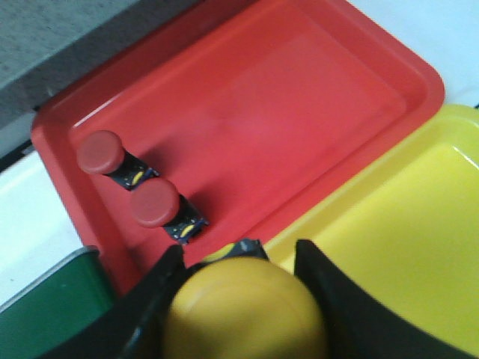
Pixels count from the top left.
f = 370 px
Depth estimate for the red button at (100, 153), please. Roughly is fine.
=> 30cm
In this image, is the red button at (100, 153) narrower than 2cm? Reply YES or NO.
=> NO
I'd like to know which is nearer the camera: the yellow tray at (398, 228) or the red tray at (260, 106).
=> the yellow tray
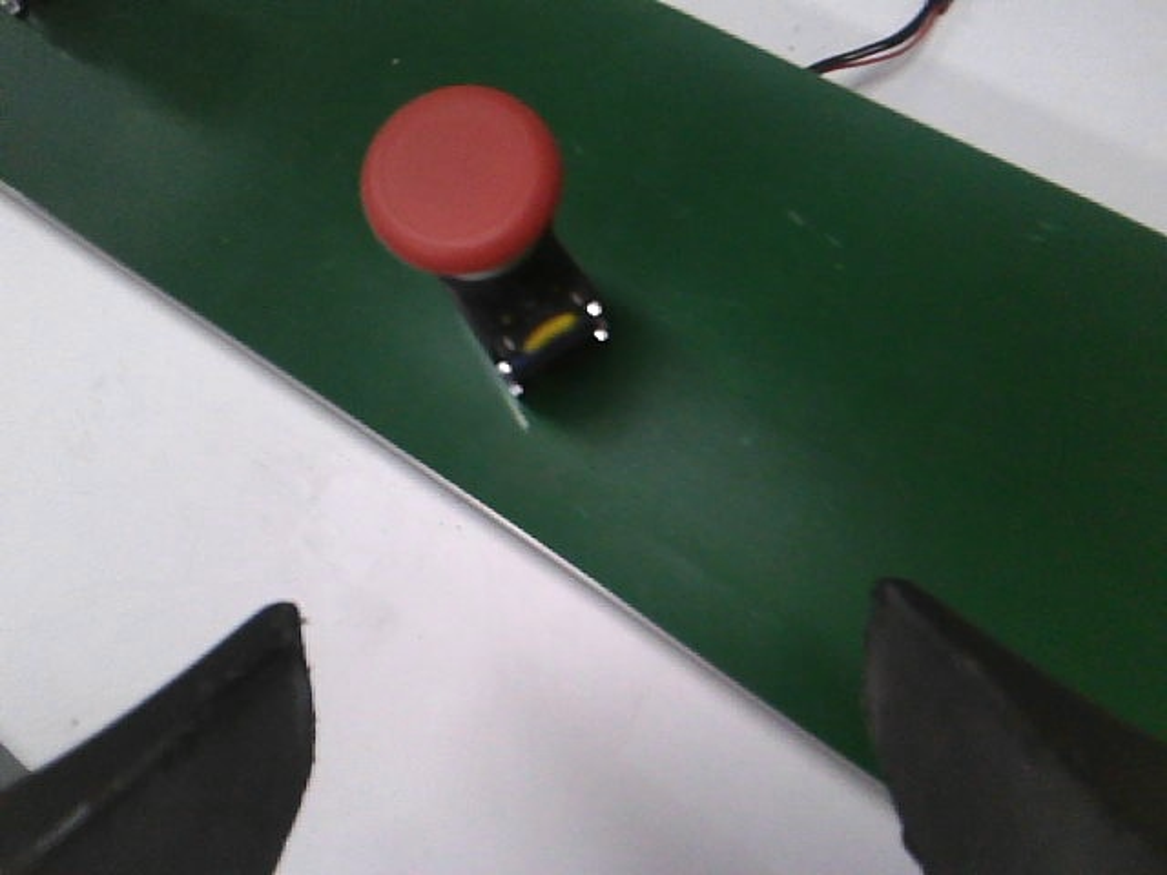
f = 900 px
Depth estimate for the red button, please. Roughly is fine.
=> 17cm
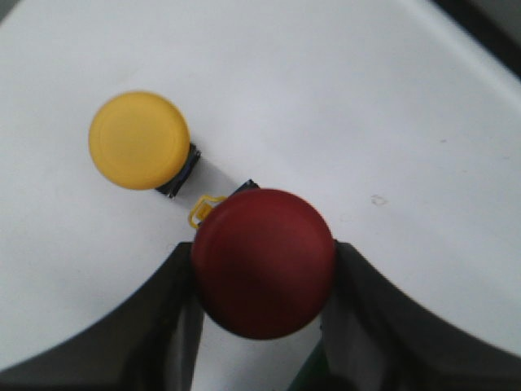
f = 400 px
Depth estimate for the yellow button at (138, 136), please. Roughly is fine.
=> 16cm
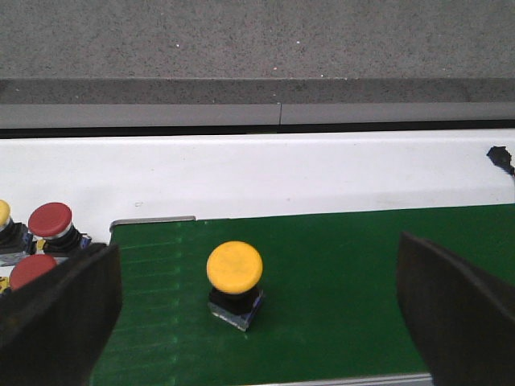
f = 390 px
Depth estimate for the yellow button at (235, 263), please. Roughly is fine.
=> 28cm
